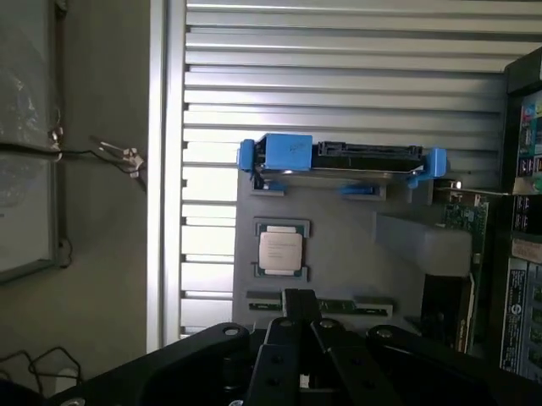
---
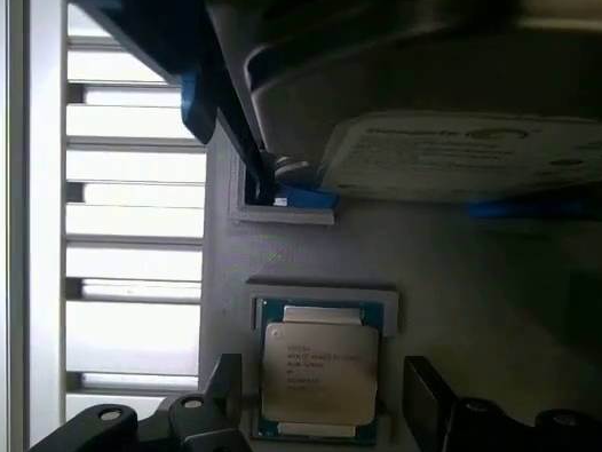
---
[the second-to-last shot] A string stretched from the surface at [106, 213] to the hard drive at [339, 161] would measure 117.2 cm.
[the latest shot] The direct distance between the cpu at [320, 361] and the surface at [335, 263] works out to 3.7 cm.
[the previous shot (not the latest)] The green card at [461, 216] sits 28.8 cm from the camera.
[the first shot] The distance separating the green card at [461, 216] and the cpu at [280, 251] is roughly 16.6 cm.
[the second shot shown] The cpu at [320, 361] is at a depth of 16.3 cm.
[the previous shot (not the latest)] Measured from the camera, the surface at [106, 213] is 118.3 cm away.
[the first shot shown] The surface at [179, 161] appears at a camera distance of 35.0 cm.
